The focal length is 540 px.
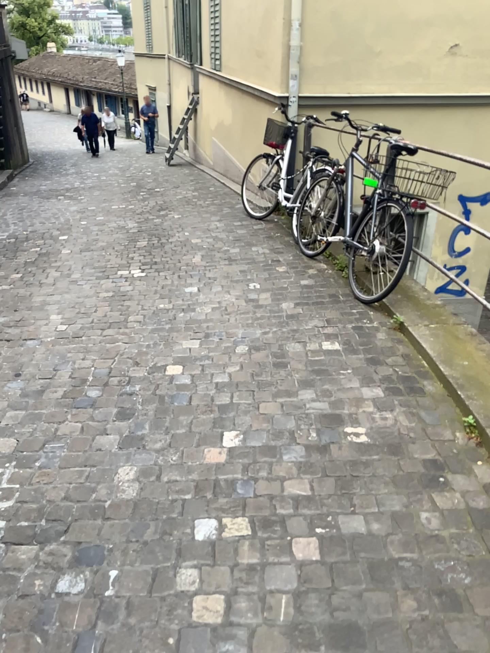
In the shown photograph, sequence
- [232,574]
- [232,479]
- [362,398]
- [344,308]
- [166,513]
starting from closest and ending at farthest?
1. [232,574]
2. [166,513]
3. [232,479]
4. [362,398]
5. [344,308]

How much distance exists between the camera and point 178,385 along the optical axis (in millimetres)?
2715

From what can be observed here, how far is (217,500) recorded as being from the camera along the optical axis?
196cm

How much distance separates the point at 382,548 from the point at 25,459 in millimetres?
1422

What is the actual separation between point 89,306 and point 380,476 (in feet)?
8.05

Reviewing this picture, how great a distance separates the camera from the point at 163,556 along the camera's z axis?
1.72m

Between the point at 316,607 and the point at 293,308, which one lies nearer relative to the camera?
the point at 316,607

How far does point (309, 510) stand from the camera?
1896 mm

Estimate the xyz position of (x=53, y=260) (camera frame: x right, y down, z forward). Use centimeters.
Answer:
(-171, -53, 484)

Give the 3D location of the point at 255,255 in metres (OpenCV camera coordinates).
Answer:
(0.10, -0.56, 4.67)

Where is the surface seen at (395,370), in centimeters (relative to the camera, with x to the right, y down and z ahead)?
(78, 26, 278)

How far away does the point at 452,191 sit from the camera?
3.27 meters

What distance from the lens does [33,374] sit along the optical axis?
2.88 meters

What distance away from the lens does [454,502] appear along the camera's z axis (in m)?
1.91

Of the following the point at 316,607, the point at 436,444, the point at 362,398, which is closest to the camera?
the point at 316,607

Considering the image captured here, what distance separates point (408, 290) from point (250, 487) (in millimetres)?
2145

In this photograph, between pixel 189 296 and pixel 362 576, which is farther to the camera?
pixel 189 296

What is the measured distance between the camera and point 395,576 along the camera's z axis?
1628 millimetres

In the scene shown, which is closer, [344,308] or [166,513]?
[166,513]

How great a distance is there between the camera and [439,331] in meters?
3.10

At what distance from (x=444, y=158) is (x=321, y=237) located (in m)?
1.26

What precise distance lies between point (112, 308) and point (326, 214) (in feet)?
6.21

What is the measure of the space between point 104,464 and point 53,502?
25cm
